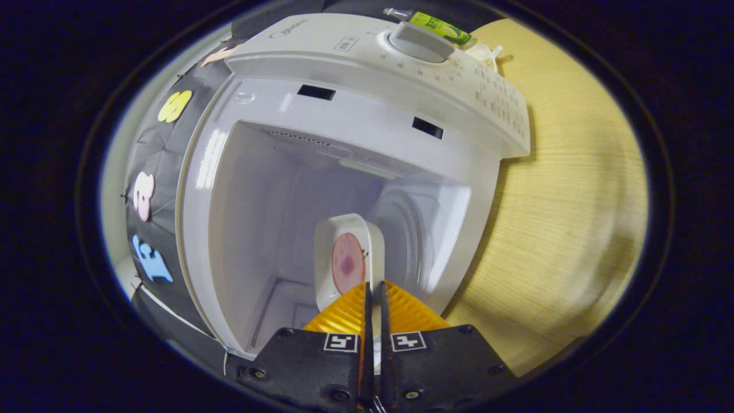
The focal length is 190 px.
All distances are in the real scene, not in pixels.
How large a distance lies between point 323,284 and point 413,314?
0.540 ft

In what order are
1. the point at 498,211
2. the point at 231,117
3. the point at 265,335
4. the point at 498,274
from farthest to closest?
the point at 265,335 > the point at 498,211 > the point at 498,274 > the point at 231,117

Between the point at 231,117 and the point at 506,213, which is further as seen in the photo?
the point at 506,213

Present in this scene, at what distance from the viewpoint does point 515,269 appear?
109 millimetres

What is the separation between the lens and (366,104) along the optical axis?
0.340 feet

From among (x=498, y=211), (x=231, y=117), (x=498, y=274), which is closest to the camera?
(x=231, y=117)

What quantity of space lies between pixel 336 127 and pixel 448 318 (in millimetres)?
230

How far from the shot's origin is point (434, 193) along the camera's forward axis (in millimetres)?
181

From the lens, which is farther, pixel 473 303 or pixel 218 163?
pixel 473 303

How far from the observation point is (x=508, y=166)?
138 mm

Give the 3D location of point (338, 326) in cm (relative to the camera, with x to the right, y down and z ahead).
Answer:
(-1.6, 6.9, 7.8)

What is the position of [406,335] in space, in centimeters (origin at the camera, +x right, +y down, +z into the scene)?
(1.7, 6.3, 6.2)

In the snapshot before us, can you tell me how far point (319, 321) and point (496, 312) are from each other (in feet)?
0.481

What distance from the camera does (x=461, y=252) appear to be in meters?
0.151

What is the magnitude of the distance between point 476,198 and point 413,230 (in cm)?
8.3

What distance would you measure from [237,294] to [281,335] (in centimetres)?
14.9

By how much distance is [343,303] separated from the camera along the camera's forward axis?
0.104 m

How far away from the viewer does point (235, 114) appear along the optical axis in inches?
3.30

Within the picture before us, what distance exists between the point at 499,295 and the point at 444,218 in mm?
101

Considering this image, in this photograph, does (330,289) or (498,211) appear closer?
(498,211)

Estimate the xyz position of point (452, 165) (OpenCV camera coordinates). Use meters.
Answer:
(0.065, -0.040, 0.129)

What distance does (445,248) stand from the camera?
15.4 cm

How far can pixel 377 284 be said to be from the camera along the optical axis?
129 mm
